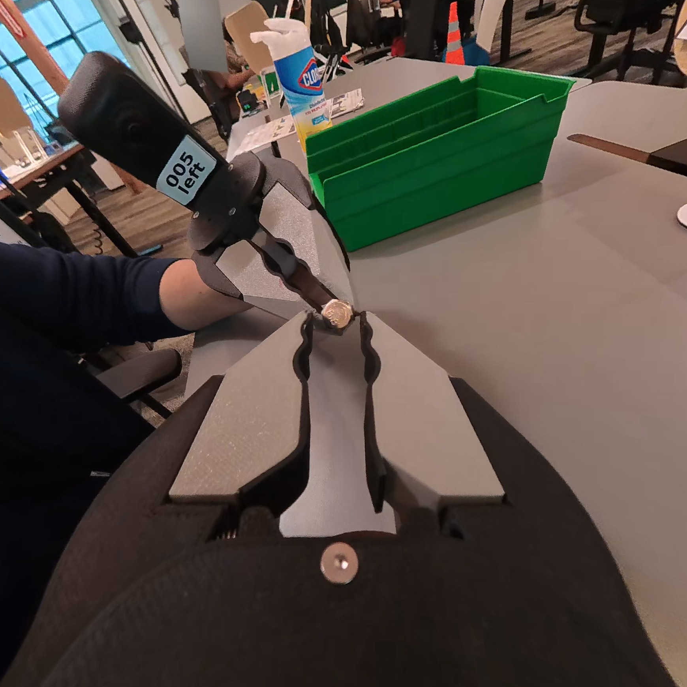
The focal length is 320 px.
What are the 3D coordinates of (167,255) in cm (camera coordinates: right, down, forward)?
(-151.6, -75.6, 269.2)

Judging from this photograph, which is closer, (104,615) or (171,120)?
(104,615)

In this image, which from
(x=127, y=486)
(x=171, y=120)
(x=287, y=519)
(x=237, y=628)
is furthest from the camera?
(x=287, y=519)

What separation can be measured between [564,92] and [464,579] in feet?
1.592

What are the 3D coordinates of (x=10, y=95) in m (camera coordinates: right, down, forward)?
(-1.811, -1.343, 1.687)

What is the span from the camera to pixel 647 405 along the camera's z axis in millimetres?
210

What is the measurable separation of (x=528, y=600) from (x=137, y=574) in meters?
0.060

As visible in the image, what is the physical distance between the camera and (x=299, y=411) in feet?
0.269

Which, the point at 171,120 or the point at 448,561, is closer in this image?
the point at 448,561

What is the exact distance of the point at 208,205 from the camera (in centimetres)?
21.7

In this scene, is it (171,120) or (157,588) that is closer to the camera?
(157,588)

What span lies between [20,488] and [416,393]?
334mm

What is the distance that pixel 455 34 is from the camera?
2.644m

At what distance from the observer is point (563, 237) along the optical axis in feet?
1.103

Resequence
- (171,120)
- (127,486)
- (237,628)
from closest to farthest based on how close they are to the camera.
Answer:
(237,628)
(127,486)
(171,120)

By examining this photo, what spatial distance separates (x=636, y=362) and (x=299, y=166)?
2.458 ft

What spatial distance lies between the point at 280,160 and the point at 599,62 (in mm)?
3456

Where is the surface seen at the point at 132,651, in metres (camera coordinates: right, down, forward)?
(-0.027, 0.040, 0.040)

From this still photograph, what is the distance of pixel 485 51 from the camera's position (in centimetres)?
328.1

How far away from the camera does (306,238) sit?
0.541ft

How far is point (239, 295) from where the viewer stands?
18.2cm

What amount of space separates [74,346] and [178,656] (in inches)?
17.98

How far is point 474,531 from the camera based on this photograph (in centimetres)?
5.8
